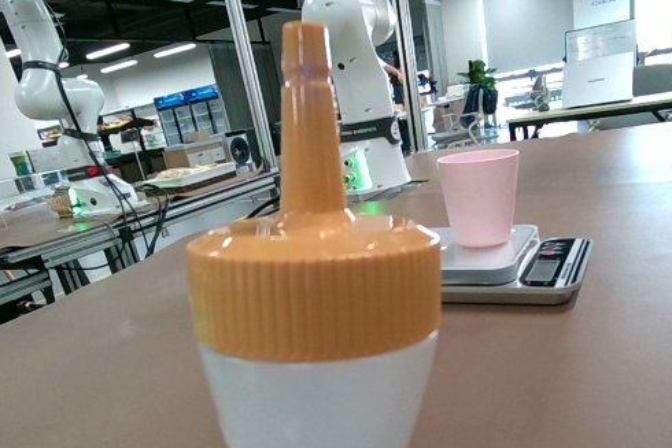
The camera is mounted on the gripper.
[request] To crop the pink cup at (477, 180) out of this picture while leaving the bottle at (316, 296) in, which edge, right or left, should the crop come from? Return JSON.
[reply] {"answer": "right"}
[request] Which way would a fan aimed from the pink cup at (477, 180) at the bottle at (316, 296) push the air, left or right as seen by the camera? Return JSON.
[reply] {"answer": "left"}
[request] Counting pixel rows from the top of the image, which of the bottle at (316, 296) or the pink cup at (477, 180) has the higher row index? Return JSON.
[reply] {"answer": "the bottle"}
